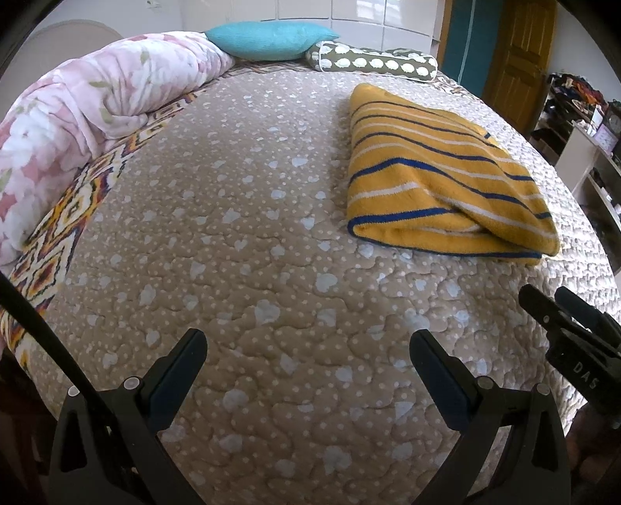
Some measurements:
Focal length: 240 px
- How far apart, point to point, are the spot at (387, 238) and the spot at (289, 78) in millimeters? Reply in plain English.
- Looks like 556 millimetres.
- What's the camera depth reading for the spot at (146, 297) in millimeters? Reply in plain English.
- Looks like 149 millimetres.
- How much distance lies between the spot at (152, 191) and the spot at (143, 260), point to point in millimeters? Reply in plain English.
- Best guess: 103 millimetres.
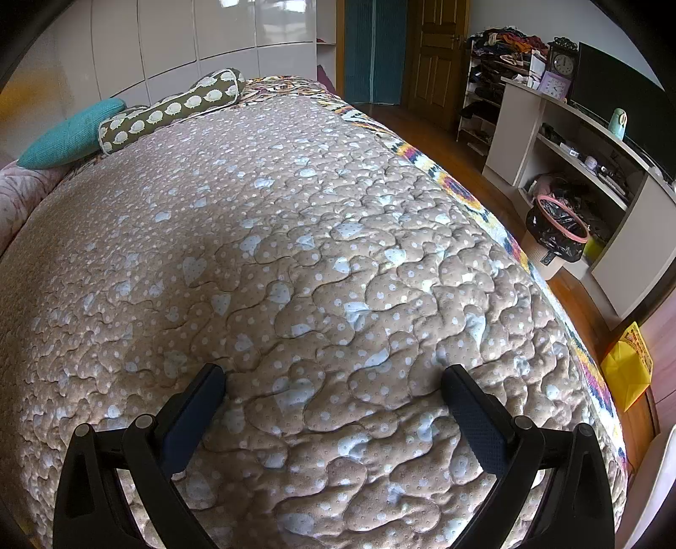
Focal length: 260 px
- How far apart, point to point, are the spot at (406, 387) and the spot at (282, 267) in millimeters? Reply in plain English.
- Looks like 89 millimetres.
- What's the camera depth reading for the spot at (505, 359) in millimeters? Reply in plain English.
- Looks like 106 millimetres.
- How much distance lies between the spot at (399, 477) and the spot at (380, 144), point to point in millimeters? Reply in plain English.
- Best guess: 296 millimetres.
